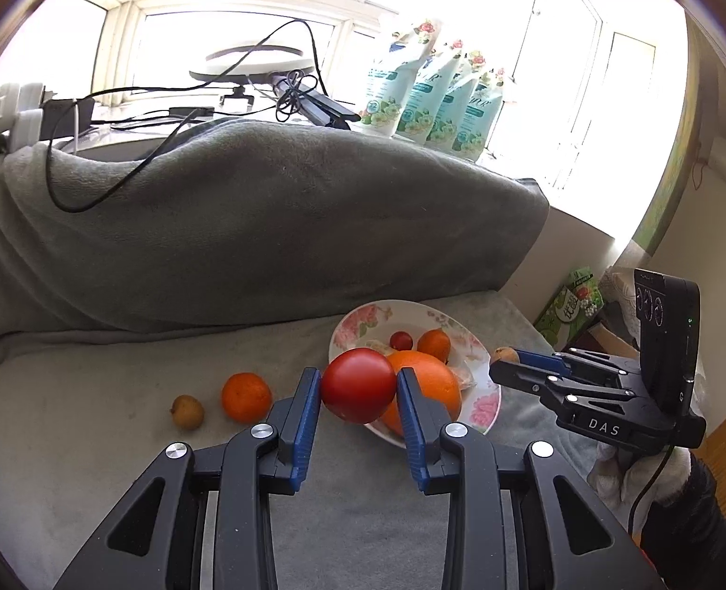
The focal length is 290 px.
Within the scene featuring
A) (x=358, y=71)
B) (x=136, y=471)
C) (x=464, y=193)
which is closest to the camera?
(x=136, y=471)

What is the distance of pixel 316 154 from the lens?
202 mm

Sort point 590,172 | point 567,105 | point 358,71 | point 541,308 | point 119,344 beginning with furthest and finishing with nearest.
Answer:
1. point 590,172
2. point 567,105
3. point 358,71
4. point 541,308
5. point 119,344

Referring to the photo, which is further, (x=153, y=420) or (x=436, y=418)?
(x=153, y=420)

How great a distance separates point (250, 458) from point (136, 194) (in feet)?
0.568

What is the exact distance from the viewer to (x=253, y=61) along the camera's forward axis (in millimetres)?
312

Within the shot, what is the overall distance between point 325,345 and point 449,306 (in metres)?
0.201

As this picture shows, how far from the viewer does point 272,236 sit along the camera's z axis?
0.716 feet

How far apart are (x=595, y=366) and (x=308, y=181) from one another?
268mm

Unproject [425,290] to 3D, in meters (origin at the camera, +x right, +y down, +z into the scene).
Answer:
(0.085, -0.006, 0.390)

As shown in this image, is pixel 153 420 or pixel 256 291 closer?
pixel 153 420

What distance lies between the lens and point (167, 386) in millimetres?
202

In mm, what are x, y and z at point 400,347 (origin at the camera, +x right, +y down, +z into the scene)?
(39, 54, 294)

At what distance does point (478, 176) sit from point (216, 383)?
34.5 cm

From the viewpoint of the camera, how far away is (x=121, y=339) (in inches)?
8.37

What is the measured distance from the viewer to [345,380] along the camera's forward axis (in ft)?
0.358

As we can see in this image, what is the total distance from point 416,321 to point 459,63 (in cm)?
41.4

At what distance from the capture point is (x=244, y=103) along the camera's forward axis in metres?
0.436

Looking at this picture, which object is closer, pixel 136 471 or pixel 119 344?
pixel 136 471

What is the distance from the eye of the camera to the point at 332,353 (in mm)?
250

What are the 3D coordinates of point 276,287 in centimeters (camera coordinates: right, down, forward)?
(-8.2, -0.8, 26.7)

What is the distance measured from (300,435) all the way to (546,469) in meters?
0.071

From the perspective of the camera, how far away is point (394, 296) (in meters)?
0.369
